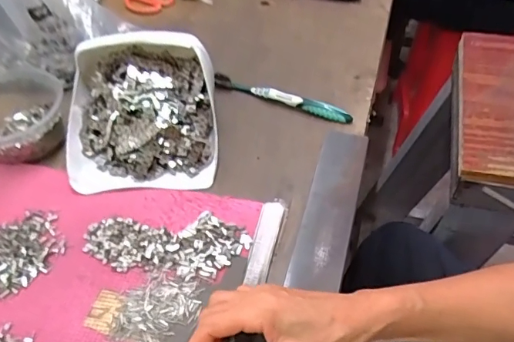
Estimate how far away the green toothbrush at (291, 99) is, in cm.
56.4
